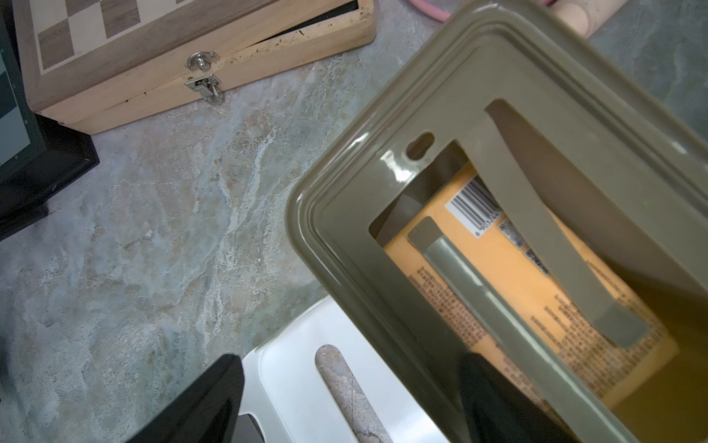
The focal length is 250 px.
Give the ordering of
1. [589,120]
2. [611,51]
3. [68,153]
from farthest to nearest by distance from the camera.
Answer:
1. [68,153]
2. [611,51]
3. [589,120]

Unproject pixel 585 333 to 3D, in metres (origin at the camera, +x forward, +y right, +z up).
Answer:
(0.097, 0.093, -0.039)

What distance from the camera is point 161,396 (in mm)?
221

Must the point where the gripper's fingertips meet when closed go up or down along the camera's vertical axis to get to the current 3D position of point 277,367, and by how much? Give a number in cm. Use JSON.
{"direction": "down", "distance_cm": 5.7}

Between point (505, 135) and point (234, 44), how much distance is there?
196 millimetres

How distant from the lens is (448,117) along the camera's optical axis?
0.286 ft

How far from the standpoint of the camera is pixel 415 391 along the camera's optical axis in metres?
0.084

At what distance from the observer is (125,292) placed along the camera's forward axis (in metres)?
0.231

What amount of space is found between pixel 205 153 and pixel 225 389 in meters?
0.198

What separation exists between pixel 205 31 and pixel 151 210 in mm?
152

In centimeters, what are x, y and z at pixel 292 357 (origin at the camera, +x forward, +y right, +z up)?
(20.0, -4.6, -9.9)

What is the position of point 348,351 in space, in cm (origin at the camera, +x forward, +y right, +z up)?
(19.3, -0.1, -9.1)

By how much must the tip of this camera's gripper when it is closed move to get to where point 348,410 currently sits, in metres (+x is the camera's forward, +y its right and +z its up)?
(0.096, -0.001, -0.082)

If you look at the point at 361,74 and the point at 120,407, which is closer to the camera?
the point at 361,74

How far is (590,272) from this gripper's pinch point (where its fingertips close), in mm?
103

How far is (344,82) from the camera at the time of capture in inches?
8.00

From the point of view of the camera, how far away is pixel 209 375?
0.082m

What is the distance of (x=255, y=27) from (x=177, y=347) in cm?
25.3

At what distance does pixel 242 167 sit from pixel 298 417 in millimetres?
198

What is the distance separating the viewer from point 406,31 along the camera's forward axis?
0.196m

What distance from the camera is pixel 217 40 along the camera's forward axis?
0.178m

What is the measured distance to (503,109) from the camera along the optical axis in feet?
0.283

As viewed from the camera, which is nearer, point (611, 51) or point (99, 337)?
point (611, 51)

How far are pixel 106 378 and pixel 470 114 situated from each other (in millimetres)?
350

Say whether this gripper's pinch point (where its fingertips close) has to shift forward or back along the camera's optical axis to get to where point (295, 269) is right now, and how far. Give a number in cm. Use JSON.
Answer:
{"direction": "forward", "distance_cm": 10.9}

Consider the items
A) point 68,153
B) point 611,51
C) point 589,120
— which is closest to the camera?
point 589,120

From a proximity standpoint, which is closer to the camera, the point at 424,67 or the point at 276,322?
the point at 424,67
